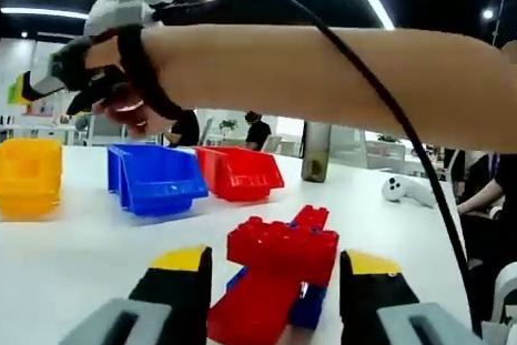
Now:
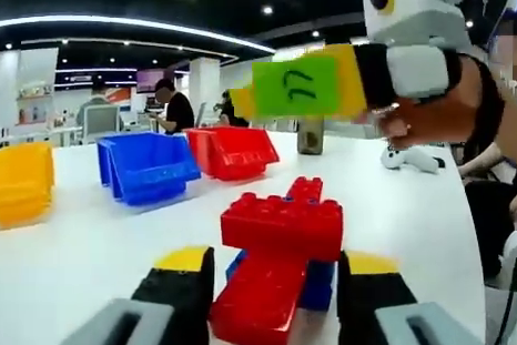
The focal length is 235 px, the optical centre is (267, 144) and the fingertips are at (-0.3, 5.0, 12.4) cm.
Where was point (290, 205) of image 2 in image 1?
[293, 232]
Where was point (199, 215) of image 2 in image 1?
[203, 233]
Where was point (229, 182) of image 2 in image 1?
[233, 203]
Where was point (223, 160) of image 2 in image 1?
[230, 181]
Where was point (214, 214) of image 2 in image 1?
[221, 233]
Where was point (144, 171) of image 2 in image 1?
[154, 184]
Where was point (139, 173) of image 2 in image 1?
[148, 185]
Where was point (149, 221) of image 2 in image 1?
[155, 233]
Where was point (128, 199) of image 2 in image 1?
[135, 209]
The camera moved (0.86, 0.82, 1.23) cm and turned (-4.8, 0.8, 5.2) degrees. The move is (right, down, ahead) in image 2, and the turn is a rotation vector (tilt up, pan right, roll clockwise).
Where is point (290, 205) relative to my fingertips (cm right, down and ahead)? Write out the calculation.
Same point in image 1: (293, 232)
Lens distortion: too large to triangulate
Depth by eye ≈ 13.1 cm
Right of the camera = (x - centre x) · depth / focal length = (290 - 267) · 13.1 / 235 = 1.3 cm
Down from the camera = (y - centre y) · depth / focal length = (205 - 144) · 13.1 / 235 = 3.4 cm
Offset = (right, down, depth) - fingertips = (1.3, 3.4, 13.1) - (-0.3, 5.0, 12.4) = (1.6, -1.6, 0.7) cm
Would the fingertips close on that exact spot? maybe
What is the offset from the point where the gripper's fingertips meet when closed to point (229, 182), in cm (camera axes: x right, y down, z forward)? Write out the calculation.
Same point in image 1: (233, 203)
Lens distortion: small
Without the rotation = (233, 203) rotated by (4.8, -0.8, -5.2) degrees = (235, 185)
Shift in x = 235 - 229 = 6 px, too small to triangulate
Depth by eye ≈ 37.2 cm
Right of the camera ≈ -6.2 cm
Down from the camera ≈ 6.1 cm
Offset = (right, down, depth) - fingertips = (-6.2, 6.1, 37.2) - (-0.3, 5.0, 12.4) = (-5.9, 1.1, 24.8) cm
Would the fingertips close on that exact spot? no
